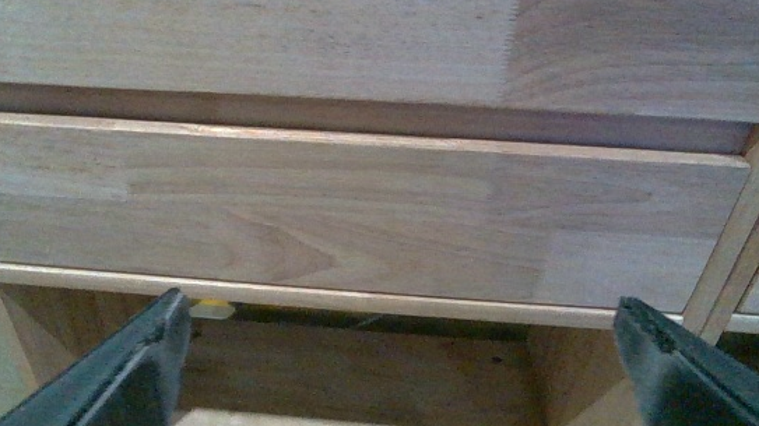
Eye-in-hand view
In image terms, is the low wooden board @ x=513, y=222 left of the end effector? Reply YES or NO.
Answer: NO
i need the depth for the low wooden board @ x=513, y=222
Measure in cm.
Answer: 38.7
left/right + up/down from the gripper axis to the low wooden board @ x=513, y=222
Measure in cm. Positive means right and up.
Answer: 10.5, -14.0
